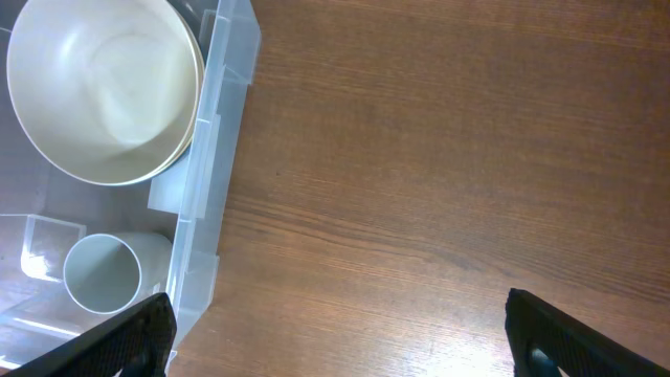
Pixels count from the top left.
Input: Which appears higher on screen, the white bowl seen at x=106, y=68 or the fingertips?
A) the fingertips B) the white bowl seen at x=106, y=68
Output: B
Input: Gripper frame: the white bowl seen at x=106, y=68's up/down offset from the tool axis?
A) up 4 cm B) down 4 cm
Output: A
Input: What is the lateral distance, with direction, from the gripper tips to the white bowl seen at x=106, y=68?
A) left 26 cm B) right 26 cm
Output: A
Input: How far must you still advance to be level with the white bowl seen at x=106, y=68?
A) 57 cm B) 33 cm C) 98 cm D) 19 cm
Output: B
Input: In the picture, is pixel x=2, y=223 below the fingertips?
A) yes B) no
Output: B
